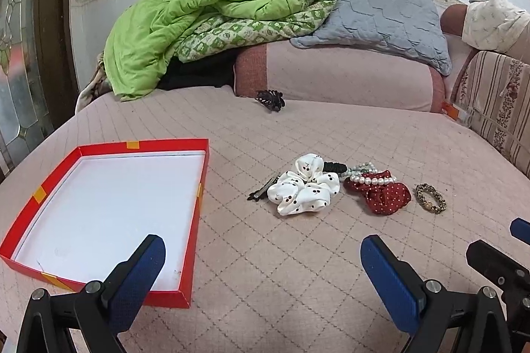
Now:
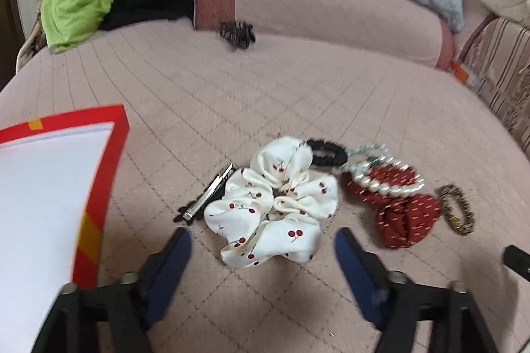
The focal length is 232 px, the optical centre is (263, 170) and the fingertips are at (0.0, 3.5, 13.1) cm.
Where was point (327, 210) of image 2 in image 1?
[334, 190]
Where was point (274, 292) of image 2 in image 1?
[307, 230]
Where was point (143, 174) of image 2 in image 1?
[224, 178]
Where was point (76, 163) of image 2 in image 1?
[175, 170]
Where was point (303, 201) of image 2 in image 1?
[320, 184]
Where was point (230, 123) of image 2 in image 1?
[275, 156]
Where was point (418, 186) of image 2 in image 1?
[392, 179]
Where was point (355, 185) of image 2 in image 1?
[351, 182]
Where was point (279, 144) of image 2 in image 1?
[305, 156]
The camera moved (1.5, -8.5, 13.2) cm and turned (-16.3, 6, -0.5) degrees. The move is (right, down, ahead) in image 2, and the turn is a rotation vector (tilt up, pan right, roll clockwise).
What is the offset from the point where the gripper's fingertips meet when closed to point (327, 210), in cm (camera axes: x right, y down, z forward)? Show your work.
Same point in image 1: (334, 190)
Lens distortion: small
With the camera's turn undone = (334, 190) rotated by (16.3, -6, 0.5) degrees = (309, 124)
Shift in y = 124 - 210 = -86 px
Pixels from centre = 124 - 170 = -46 px
Depth = (focal length * move down - pixels from centre * move ahead) / shift = (232 * (-8.5) - (-46) * 13.2) / (-86) = (-1972 - (-607.2)) / (-86) = -1364.8 / (-86) = 15.9 cm
Right of the camera: about 4.5 cm
Down from the camera: about 2.9 cm
From the fingertips = (right, down, depth) - fingertips = (4.5, 2.9, 15.9) - (0.0, 3.5, 13.1) = (4.5, -0.6, 2.8) cm
Is that point where the fingertips would close? no
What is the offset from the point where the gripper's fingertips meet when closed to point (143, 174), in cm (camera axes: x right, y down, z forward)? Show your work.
Same point in image 1: (224, 178)
Lens distortion: large, but it has little effect on this depth
With the camera's turn undone = (224, 178) rotated by (16.3, -6, 0.5) degrees = (197, 110)
Shift in y = 110 - 174 = -64 px
Pixels from centre = 110 - 170 = -60 px
Depth = (focal length * move down - pixels from centre * move ahead) / shift = (232 * (-8.5) - (-60) * 13.2) / (-64) = (-1972 - (-792)) / (-64) = -1180 / (-64) = 18.4 cm
Right of the camera: about -10.5 cm
Down from the camera: about 0.3 cm
From the fingertips = (right, down, depth) - fingertips = (-10.5, 0.3, 18.4) - (0.0, 3.5, 13.1) = (-10.5, -3.2, 5.3) cm
Is that point where the fingertips would close? no
